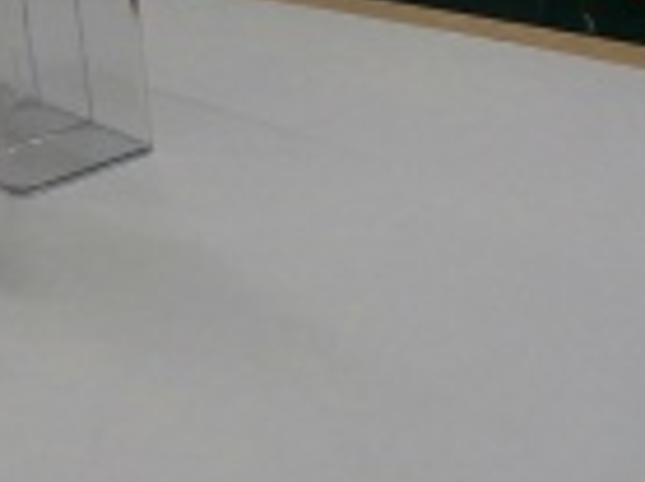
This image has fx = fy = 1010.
Which is the far one, the surface at (452, 48) or the surface at (600, 252)?
Answer: surface at (452, 48)
Which is the far one, the surface at (392, 108) or the surface at (638, 289)?
Answer: surface at (392, 108)
How far from the camera would you say the surface at (614, 201) is (centimetres)? Number only.
Answer: 32
